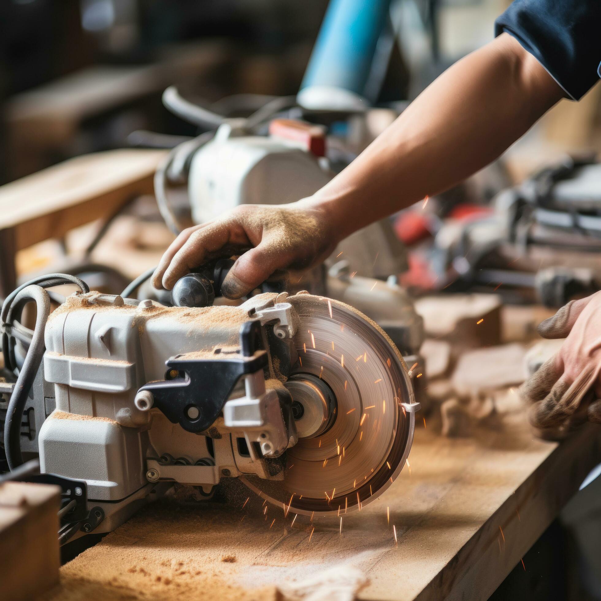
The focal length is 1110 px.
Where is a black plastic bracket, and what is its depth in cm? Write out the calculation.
Pixel: (205, 382)
Edge pixels: (163, 412), (261, 338)
Span in pixels = √((261 - 163)² + (412 - 338)²) = 123 px
True span ≈ 10.1 cm
Depth = focal length · true span / span in pixels = 1110 · 10.1 / 123 = 91.1 cm
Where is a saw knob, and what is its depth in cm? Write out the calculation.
Pixel: (193, 291)
Edge pixels: (171, 293), (214, 289)
Span in pixels = √((214 - 171)² + (293 - 289)²) = 43 px
True span ≈ 3.9 cm
Depth = focal length · true span / span in pixels = 1110 · 3.9 / 43 = 100.7 cm
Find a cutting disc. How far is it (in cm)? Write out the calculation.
Pixel: (354, 413)
Edge pixels: (336, 514), (354, 310)
Span in pixels = √((354 - 336)² + (514 - 310)²) = 205 px
True span ≈ 17.7 cm
Depth = focal length · true span / span in pixels = 1110 · 17.7 / 205 = 95.8 cm
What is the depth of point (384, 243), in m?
1.354
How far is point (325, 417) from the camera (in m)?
0.946
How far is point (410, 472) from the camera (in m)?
1.092
